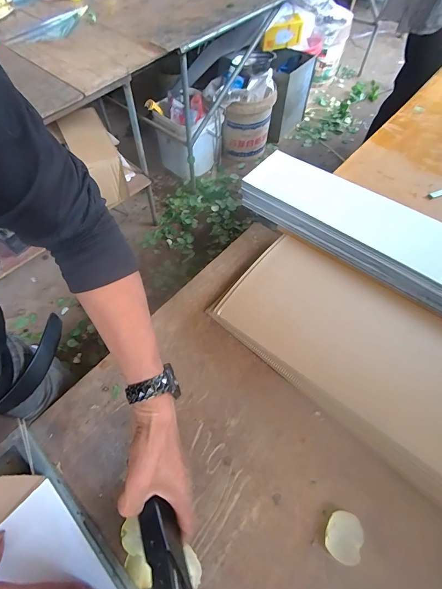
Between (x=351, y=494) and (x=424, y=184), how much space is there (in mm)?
646

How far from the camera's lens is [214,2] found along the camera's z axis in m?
1.21

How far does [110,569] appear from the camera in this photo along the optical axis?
361 millimetres

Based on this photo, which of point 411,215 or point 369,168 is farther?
point 369,168

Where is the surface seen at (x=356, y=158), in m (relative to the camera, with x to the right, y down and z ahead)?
(0.308, -0.324, 0.787)

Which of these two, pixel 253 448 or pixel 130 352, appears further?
pixel 253 448

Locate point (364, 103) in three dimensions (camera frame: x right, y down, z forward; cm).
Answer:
(90.2, -125.4, 215.5)

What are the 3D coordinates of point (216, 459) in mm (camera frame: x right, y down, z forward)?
(-14, 228, 454)

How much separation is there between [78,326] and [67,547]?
102.1 cm

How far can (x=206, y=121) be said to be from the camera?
4.642ft

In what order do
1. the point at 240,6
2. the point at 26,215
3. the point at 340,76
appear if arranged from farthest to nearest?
1. the point at 340,76
2. the point at 240,6
3. the point at 26,215

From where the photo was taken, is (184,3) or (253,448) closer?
(253,448)

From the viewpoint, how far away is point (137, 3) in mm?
1242

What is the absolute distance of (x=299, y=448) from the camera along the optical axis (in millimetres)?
464

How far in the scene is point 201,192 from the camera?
5.501ft

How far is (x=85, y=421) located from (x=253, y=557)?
0.914 feet

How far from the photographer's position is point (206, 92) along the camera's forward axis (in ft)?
5.19

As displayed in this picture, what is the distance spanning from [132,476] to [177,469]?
0.05 m

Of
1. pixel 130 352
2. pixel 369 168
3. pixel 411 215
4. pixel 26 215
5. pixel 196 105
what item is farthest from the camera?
pixel 196 105

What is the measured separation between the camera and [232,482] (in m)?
0.44

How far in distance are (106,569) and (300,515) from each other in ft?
0.79

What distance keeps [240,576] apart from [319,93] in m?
2.53

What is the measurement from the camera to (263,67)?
4.966 feet
